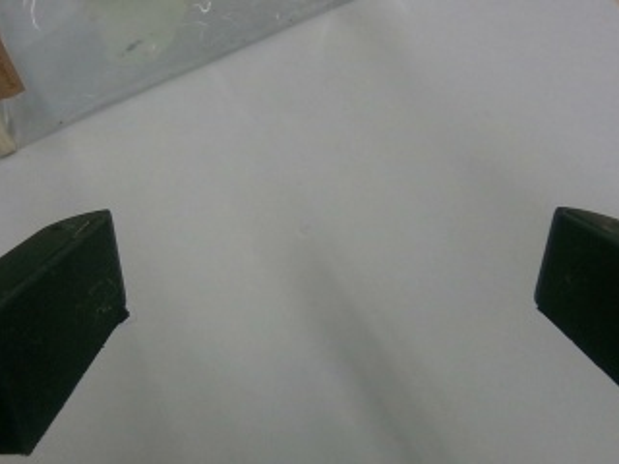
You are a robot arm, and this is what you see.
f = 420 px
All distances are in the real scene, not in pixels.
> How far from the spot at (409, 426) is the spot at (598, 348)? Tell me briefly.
Somewhere around 3.9 in.
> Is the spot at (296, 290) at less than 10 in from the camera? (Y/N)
Y
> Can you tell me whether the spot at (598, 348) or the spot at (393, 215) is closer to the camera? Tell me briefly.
Closer: the spot at (598, 348)
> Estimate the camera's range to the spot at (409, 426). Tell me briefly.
I'd say 6.3 in.
